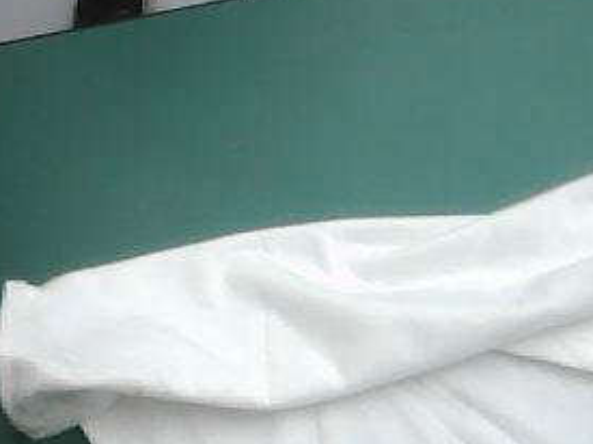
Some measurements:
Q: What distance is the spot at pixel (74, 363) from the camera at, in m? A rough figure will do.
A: Roughly 0.47 m.
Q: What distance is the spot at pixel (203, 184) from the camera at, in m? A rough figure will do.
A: Roughly 0.55 m.
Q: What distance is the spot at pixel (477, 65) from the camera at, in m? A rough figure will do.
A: Roughly 0.59 m.
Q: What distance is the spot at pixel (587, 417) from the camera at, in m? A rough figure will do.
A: Roughly 0.49 m.
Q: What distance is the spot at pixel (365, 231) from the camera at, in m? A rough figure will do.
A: Roughly 0.53 m.
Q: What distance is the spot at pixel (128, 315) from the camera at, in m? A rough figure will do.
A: Roughly 0.50 m.
